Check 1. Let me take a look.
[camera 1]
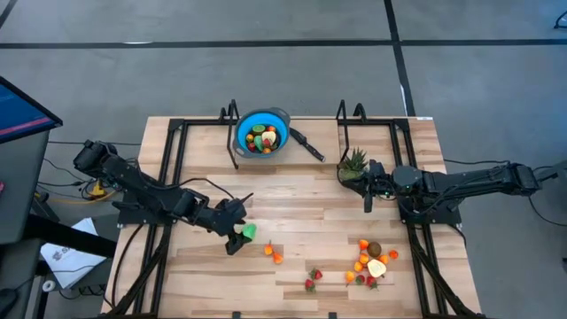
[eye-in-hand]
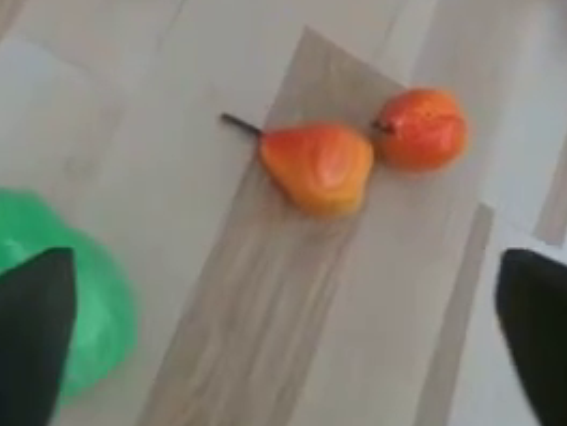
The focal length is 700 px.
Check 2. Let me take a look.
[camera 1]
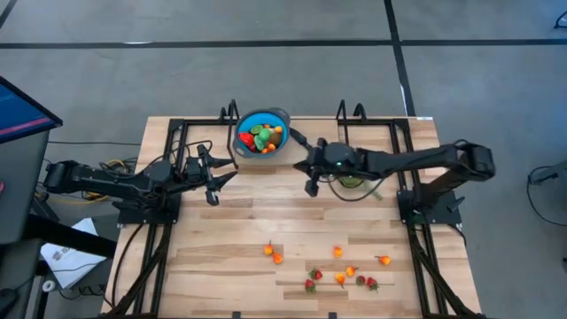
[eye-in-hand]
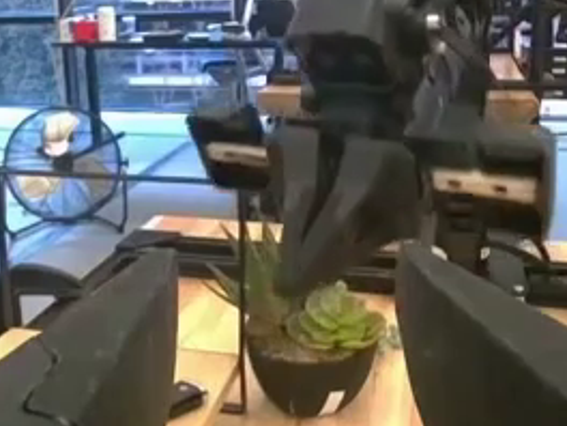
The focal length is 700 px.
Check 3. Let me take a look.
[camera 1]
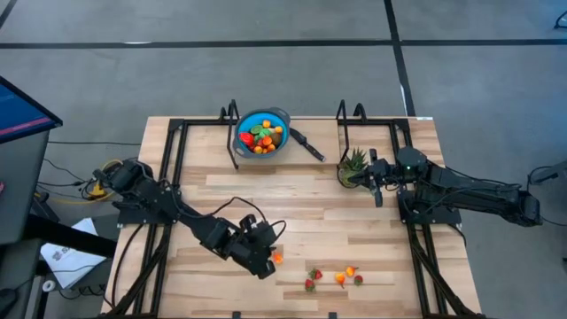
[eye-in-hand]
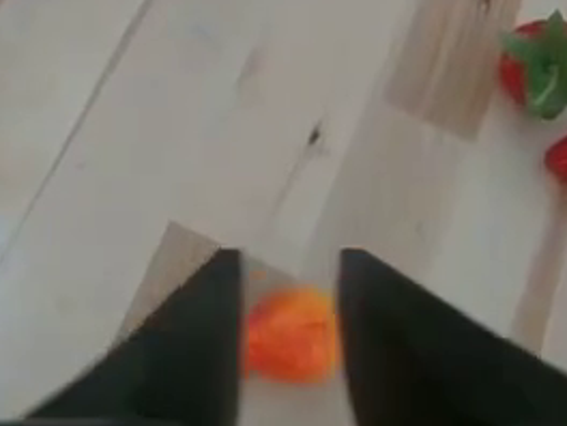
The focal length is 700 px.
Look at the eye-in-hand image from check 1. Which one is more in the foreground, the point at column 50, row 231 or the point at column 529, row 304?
The point at column 529, row 304.
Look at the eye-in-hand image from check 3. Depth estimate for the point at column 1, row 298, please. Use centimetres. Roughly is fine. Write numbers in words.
Twenty-two centimetres.
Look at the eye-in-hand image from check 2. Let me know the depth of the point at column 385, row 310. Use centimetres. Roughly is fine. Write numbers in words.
Sixty-nine centimetres.
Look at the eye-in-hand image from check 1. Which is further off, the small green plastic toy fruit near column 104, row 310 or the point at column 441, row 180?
The point at column 441, row 180.
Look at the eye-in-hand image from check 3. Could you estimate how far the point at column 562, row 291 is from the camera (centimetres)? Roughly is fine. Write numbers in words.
Twenty-six centimetres.
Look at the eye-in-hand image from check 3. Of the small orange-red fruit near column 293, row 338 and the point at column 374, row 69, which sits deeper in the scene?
The point at column 374, row 69.
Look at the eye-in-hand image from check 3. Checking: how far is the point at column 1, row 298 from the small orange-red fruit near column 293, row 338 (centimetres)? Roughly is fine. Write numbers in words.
Nine centimetres.
